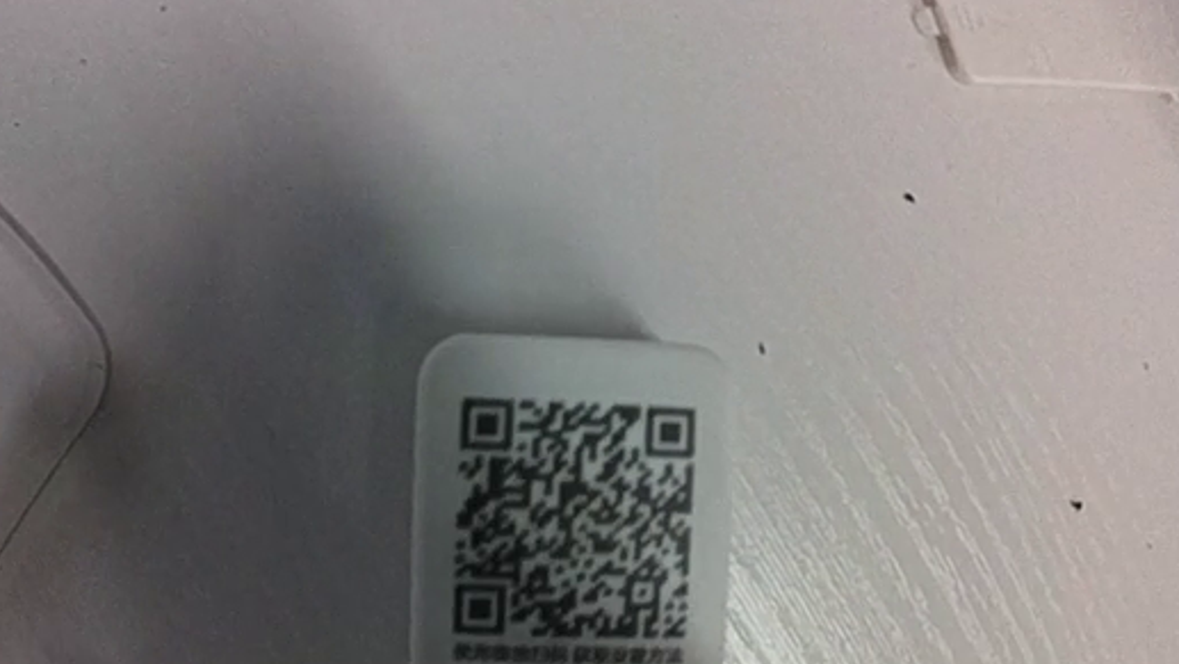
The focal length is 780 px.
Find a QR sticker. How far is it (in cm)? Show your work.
Position in the image: (573, 551)
Edges: (457, 528), (690, 537)
Size in pixels = sqrt((690 - 457)**2 + (537 - 528)**2) = 233 px
True size ~ 2.5 cm
Depth = focal length * true size / size in pixels = 780 * 2.5 / 233 = 8.4 cm
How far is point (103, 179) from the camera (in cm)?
10.3
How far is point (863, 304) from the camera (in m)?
0.10
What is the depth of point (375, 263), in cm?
10.3
